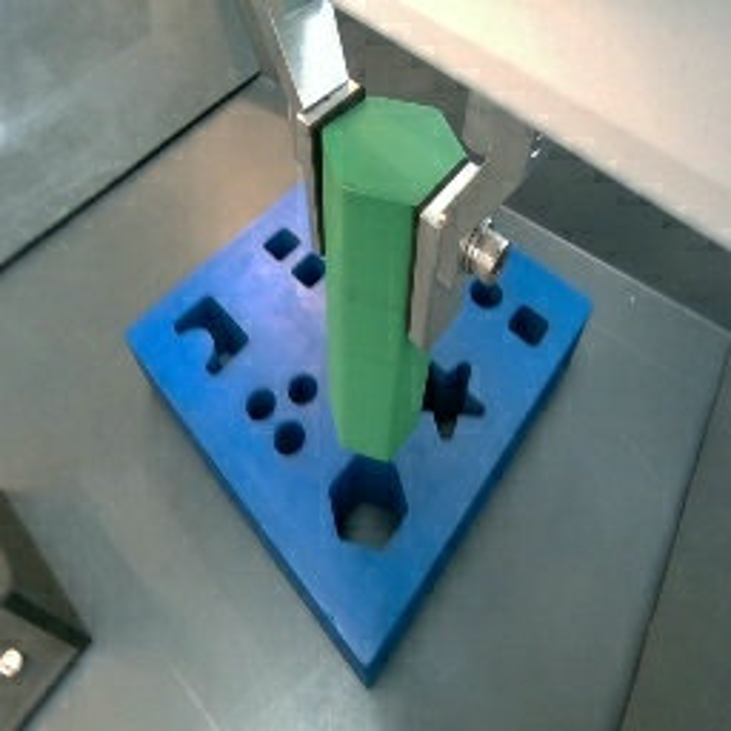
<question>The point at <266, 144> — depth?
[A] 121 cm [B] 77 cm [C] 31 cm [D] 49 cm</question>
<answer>[D] 49 cm</answer>
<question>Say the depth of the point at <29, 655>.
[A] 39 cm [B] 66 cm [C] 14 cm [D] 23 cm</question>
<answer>[D] 23 cm</answer>
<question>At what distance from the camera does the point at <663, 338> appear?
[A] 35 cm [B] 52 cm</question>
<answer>[A] 35 cm</answer>
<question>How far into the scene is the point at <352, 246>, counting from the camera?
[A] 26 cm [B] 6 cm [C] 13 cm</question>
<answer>[C] 13 cm</answer>
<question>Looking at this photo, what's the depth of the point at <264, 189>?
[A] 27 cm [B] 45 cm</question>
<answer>[B] 45 cm</answer>
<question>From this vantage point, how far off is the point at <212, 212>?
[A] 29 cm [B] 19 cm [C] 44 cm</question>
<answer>[C] 44 cm</answer>
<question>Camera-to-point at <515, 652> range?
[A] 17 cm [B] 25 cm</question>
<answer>[B] 25 cm</answer>
